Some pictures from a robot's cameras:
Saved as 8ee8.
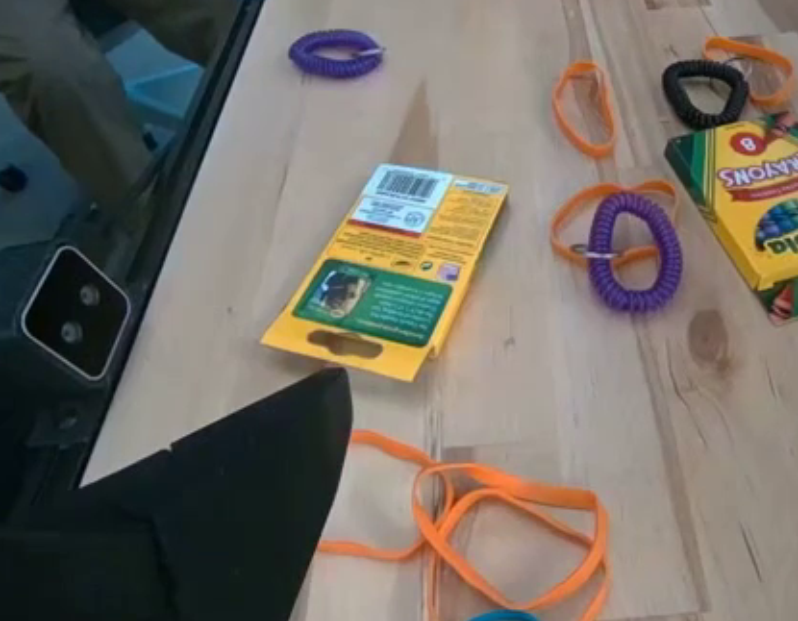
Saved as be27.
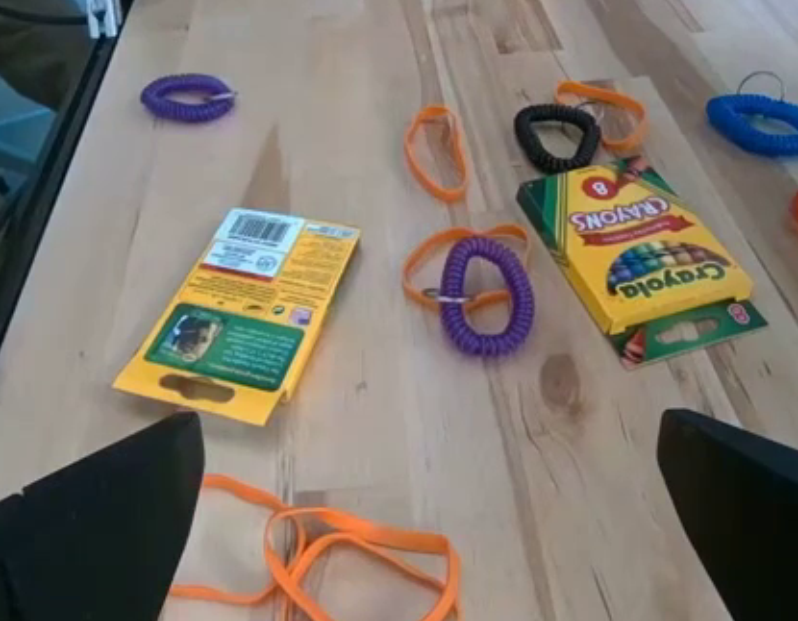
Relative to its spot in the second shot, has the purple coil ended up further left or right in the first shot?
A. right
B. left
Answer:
A
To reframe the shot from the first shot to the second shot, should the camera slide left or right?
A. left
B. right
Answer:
B
